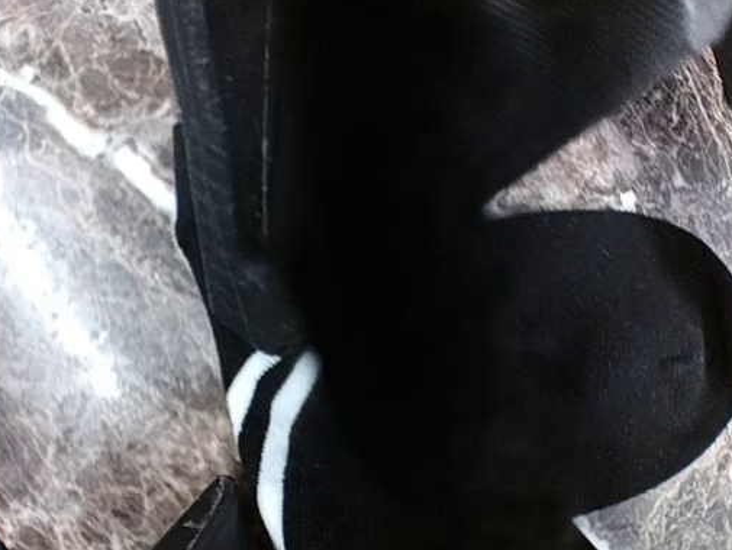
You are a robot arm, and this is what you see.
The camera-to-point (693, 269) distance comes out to 12 centimeters.
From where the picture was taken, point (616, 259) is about 11 centimeters away.
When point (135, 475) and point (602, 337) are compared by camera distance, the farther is point (602, 337).
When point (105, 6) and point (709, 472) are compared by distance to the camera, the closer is point (105, 6).
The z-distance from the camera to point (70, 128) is 8 centimeters.
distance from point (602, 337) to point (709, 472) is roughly 8 centimeters
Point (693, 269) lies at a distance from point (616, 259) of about 3 centimeters.
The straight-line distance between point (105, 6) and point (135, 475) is 10 centimeters.
